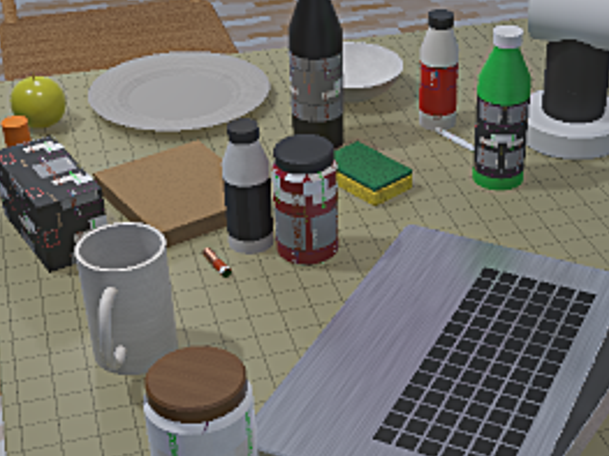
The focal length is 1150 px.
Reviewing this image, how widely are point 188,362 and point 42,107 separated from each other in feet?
2.09

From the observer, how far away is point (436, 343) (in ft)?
3.30

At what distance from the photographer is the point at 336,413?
3.068 feet

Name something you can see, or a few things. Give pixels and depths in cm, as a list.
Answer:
- bottle (316, 52): 126.3 cm
- jar (306, 200): 108.9 cm

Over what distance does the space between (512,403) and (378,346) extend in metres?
0.14

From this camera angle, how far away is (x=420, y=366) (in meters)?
0.98

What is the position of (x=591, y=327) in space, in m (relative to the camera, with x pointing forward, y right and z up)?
(1.017, 0.258, -0.089)

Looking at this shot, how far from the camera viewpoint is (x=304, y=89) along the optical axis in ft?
4.23

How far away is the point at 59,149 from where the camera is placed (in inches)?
47.07

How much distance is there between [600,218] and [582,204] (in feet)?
0.10

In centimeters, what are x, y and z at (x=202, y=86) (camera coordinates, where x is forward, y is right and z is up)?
(147.4, -12.7, 17.7)

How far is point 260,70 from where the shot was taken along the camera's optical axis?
1.49m

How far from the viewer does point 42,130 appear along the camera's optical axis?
1393 mm

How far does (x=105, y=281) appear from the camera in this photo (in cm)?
95.3

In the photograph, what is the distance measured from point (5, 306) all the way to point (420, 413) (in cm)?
41.5
